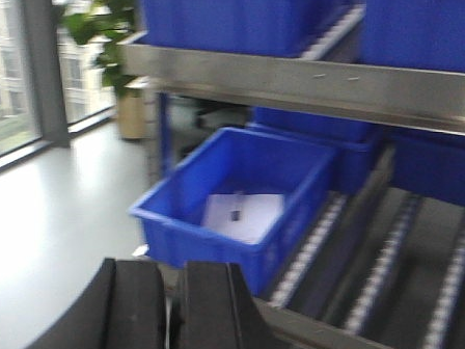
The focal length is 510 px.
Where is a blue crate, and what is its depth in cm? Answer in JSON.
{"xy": [267, 6], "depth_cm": 91.6}
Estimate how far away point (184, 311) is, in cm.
9.5
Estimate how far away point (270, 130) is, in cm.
154.5
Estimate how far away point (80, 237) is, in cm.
184.0
